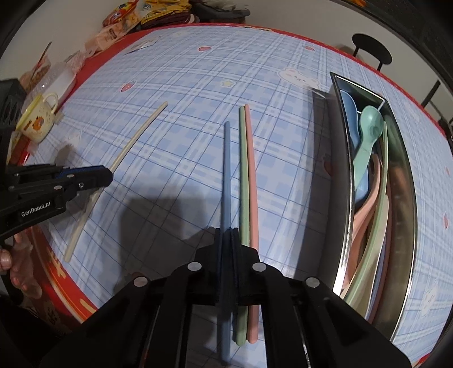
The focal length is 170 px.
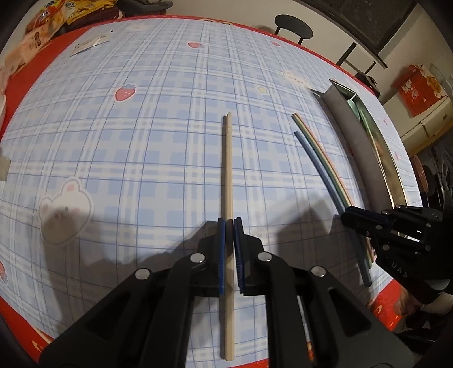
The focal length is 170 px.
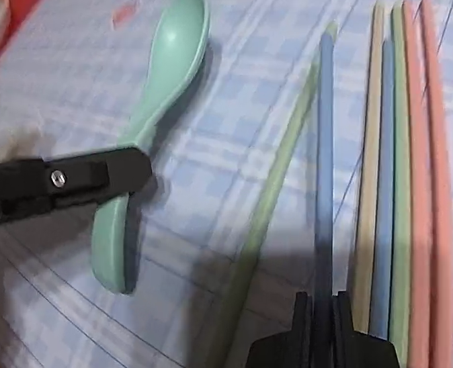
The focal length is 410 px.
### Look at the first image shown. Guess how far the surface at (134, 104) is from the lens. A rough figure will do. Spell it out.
Twenty centimetres

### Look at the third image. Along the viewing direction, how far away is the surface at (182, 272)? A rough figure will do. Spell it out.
Eighteen centimetres

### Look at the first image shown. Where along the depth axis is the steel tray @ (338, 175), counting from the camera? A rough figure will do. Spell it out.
Twelve centimetres

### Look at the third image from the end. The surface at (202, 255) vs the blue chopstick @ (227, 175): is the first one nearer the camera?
Yes

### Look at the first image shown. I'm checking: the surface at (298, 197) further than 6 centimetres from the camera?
Yes

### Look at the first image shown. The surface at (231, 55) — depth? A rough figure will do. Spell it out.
Twenty-four centimetres

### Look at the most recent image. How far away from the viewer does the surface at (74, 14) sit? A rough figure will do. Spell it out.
Thirty-eight centimetres

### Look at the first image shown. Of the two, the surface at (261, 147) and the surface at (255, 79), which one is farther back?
The surface at (255, 79)

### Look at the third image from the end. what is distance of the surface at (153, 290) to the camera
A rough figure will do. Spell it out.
Seven centimetres

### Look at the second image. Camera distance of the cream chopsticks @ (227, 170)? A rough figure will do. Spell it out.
Fifteen centimetres

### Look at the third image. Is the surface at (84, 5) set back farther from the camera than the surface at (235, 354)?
Yes

